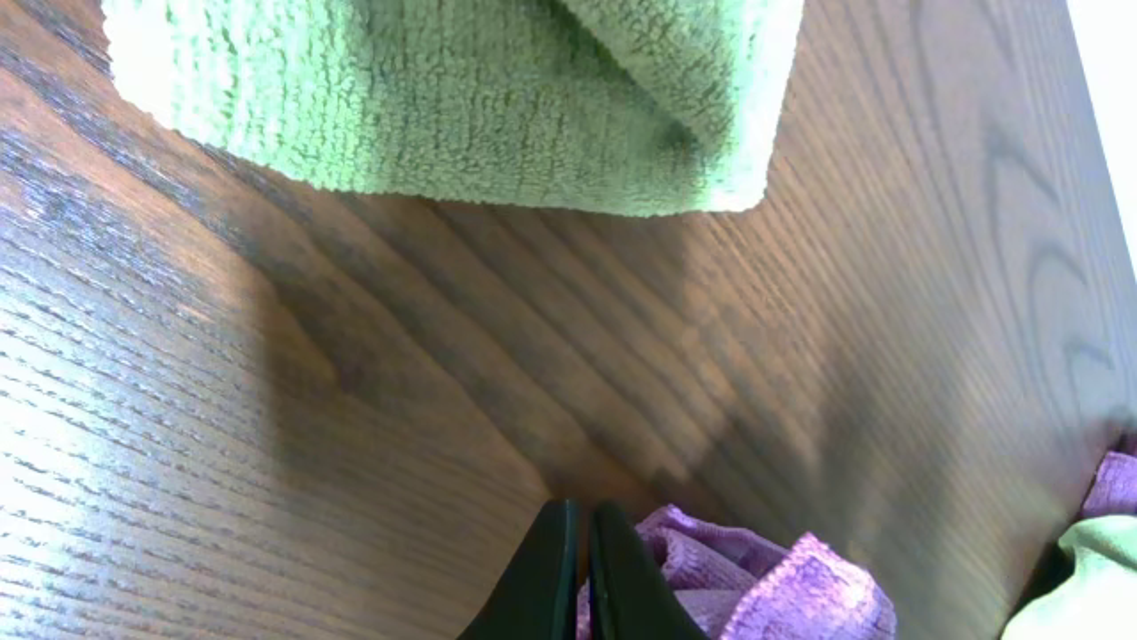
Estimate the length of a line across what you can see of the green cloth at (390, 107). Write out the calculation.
Real span ≈ 13.8 cm
Endpoints: (141, 107), (780, 107)
Apparent span = 780 - 141 = 639 px
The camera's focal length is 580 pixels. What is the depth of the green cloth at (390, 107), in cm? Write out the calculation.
Distance from the camera = focal length × real span / apparent span = 580 × 13.8 / 639 = 12.5 cm
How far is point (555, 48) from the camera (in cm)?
12.2
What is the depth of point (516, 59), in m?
0.119
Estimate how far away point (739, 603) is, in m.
0.149
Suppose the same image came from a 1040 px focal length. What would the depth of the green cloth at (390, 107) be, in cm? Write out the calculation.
Distance from the camera = focal length × real span / apparent span = 1040 × 13.8 / 639 = 22.5 cm
